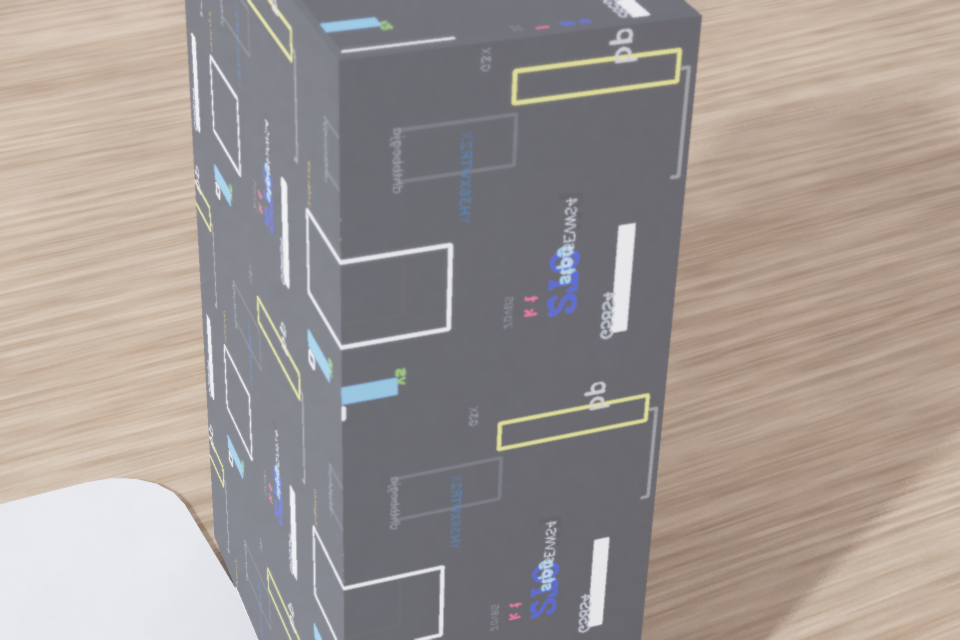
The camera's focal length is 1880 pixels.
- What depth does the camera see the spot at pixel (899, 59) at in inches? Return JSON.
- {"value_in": 26.3}
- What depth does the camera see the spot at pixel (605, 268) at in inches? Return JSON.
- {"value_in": 11.6}
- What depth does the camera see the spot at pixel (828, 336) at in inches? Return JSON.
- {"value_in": 19.9}
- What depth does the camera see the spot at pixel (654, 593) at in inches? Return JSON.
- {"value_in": 16.2}
